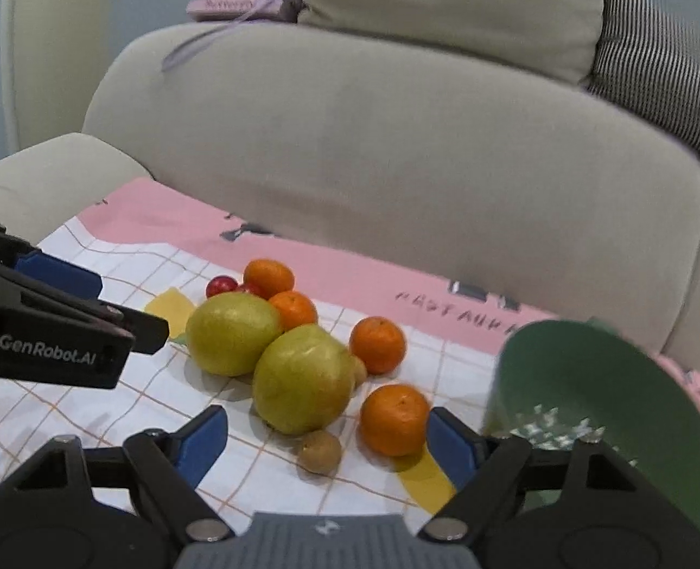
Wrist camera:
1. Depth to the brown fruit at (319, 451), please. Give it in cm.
22.3 cm
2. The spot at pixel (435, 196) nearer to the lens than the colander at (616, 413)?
no
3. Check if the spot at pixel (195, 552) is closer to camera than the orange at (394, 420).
yes
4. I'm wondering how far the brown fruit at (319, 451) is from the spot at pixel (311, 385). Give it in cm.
4.0 cm
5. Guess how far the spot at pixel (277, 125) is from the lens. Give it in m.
0.486 m
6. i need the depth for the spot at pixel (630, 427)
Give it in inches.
9.9 in
